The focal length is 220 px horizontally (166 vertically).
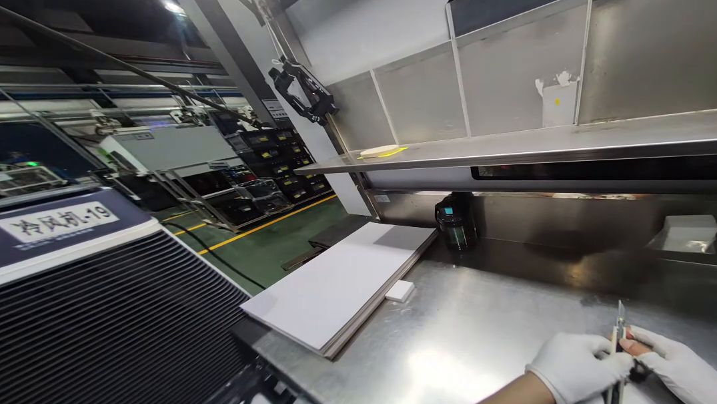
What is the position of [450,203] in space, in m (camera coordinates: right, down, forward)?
(0.247, 0.005, 0.565)

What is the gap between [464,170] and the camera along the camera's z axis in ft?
1.89

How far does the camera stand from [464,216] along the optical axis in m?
0.57

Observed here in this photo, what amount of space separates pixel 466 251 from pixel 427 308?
0.28 metres

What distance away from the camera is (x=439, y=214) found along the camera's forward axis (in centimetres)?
58.5

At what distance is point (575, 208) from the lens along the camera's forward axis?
414 mm

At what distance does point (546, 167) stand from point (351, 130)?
820mm

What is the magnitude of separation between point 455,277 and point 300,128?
85.7 cm

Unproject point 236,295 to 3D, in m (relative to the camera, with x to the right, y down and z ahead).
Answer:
(-0.303, 0.331, 0.726)

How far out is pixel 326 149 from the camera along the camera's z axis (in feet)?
2.81

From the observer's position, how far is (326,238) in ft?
7.02

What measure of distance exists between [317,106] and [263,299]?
71.8cm

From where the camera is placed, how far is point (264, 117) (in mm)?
4546

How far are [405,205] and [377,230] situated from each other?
0.17 m

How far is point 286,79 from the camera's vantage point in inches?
28.30

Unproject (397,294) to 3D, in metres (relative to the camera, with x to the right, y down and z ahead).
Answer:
(0.090, 0.299, 0.527)

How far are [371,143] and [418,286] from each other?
21.83 inches

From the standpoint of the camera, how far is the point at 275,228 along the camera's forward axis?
13.612 feet
